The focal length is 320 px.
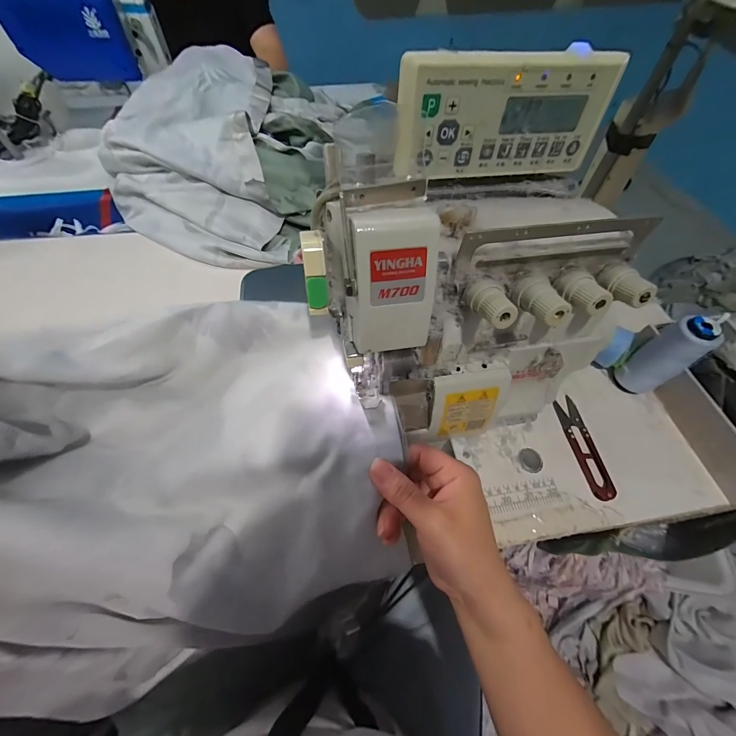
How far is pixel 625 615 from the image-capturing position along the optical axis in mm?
835

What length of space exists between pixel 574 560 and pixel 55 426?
82.1cm

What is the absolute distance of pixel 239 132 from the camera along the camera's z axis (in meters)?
0.508

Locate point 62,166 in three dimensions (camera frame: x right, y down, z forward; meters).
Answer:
(-0.701, -0.462, 0.741)

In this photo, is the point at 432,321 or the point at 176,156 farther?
the point at 176,156

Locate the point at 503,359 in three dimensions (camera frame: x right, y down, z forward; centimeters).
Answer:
(12.1, -0.8, 28.8)

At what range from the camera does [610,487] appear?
13.27 inches

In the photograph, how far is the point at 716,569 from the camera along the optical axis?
2.259ft

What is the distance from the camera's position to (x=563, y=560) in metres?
0.640

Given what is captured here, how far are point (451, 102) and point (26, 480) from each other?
1.215 ft

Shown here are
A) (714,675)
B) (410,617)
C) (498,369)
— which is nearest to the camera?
(498,369)

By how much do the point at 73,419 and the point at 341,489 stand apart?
0.221m

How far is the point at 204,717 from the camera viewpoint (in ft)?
1.222

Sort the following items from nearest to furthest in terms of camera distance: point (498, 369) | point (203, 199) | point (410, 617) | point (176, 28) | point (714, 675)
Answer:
point (498, 369), point (410, 617), point (203, 199), point (714, 675), point (176, 28)

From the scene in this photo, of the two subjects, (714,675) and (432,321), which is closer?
(432,321)

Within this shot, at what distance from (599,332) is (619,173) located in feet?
1.200

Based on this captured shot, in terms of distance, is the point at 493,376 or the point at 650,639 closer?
the point at 493,376

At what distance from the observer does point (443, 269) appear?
0.675 feet

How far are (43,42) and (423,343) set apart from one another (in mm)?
994

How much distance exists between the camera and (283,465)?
0.242m

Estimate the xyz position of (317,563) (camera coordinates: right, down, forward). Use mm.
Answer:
(-39, 153, 252)

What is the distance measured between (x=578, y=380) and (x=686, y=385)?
10.4 centimetres

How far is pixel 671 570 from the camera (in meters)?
0.762
